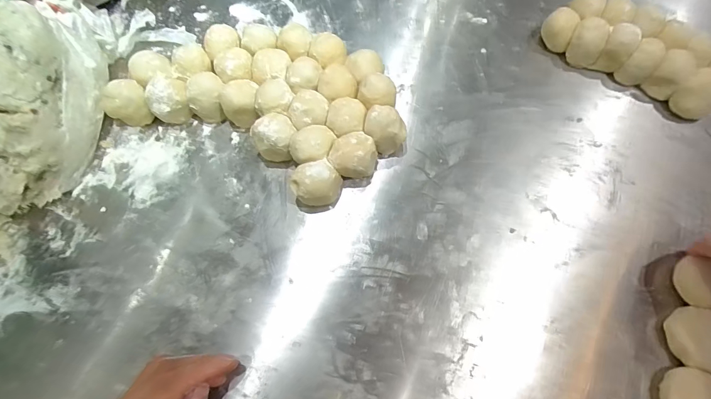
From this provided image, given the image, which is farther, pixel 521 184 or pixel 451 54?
pixel 451 54

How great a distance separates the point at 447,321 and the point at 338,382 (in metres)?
0.114

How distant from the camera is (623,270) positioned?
1.215ft

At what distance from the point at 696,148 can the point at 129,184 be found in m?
0.624

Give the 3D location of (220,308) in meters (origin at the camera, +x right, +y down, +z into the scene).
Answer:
(-0.128, 0.104, 0.358)

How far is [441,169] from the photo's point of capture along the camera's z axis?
0.409 metres

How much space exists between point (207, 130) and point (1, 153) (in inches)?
7.11

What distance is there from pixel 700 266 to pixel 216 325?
1.489 feet

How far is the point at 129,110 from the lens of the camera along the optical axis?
403mm

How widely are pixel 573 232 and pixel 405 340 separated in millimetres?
206

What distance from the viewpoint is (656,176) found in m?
0.405

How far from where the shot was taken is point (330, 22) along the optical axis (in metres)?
0.480

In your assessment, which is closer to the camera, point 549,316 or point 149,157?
point 549,316

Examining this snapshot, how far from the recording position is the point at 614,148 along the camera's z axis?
417mm

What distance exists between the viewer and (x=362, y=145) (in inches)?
14.45

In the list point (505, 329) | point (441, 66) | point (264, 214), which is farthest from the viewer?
point (441, 66)

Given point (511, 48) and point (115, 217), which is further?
point (511, 48)

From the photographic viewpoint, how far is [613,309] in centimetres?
36.0

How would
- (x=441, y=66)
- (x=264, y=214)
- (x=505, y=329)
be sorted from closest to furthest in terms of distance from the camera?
(x=505, y=329) < (x=264, y=214) < (x=441, y=66)

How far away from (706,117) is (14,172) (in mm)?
731

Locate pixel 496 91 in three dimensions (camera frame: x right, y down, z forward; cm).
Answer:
(16.6, -12.7, 44.3)

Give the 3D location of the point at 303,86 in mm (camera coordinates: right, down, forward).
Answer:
(-55, -121, 403)

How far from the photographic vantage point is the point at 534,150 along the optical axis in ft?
1.377
